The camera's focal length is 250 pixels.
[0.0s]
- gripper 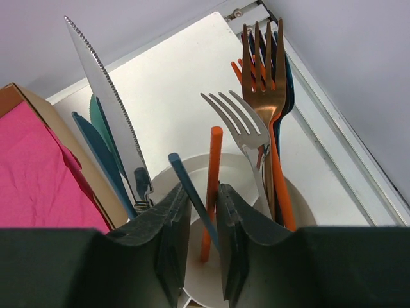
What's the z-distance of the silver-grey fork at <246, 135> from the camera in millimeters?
Approximately 168 millimetres

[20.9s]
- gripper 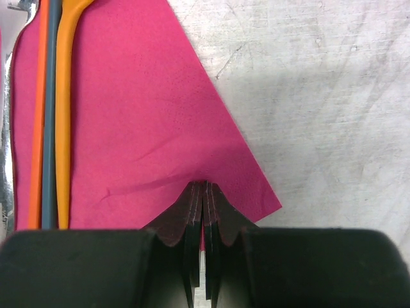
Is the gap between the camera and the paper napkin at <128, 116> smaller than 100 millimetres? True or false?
False

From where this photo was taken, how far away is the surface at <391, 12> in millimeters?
Approximately 131 millimetres

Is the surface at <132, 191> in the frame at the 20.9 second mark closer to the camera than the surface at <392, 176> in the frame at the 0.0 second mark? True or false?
True

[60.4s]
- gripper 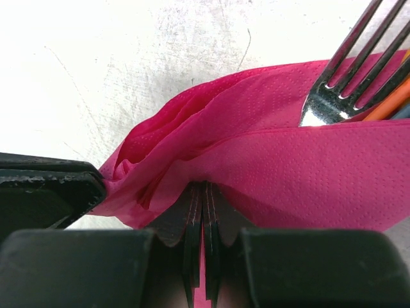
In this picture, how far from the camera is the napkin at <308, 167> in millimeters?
Approximately 108 millimetres

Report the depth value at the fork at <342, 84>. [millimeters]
Approximately 101 millimetres

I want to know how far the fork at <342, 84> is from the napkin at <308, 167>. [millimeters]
Approximately 36 millimetres

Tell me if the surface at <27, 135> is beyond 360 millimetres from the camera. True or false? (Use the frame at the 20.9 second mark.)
False

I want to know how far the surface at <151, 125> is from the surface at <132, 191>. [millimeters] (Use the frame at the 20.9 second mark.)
Approximately 42 millimetres

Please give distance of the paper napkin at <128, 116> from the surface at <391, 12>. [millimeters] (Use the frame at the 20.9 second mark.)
Approximately 150 millimetres

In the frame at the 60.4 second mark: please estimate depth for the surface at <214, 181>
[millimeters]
Approximately 137 millimetres

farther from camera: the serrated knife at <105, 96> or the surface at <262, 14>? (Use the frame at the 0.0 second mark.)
The surface at <262, 14>

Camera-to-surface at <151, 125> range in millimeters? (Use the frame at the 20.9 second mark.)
Approximately 142 millimetres

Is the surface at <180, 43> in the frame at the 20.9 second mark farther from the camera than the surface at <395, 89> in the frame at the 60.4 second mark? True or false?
True

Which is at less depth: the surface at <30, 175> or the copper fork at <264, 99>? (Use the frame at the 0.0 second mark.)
The copper fork at <264, 99>

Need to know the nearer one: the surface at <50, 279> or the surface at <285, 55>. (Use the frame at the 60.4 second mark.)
The surface at <50, 279>

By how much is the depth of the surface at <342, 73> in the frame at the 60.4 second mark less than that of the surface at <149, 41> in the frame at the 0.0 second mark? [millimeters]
231 millimetres

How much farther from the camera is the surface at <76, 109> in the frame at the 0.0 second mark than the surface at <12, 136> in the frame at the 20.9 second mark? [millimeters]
164 millimetres

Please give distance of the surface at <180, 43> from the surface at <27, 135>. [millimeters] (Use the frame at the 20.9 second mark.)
Approximately 101 millimetres

